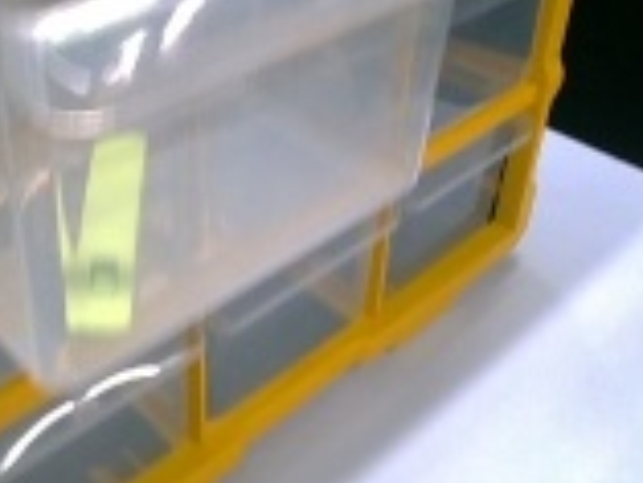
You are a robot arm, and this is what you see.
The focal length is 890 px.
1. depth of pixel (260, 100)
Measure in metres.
I'd say 0.181 m.
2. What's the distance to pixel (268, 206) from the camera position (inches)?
It's 7.7 in away.
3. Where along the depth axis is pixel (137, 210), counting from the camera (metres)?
Close to 0.165 m.
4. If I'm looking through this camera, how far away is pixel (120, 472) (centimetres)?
It's 37.4 cm away.
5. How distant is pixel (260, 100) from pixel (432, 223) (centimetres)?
I get 32.4 cm.
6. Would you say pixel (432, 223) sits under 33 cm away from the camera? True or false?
false
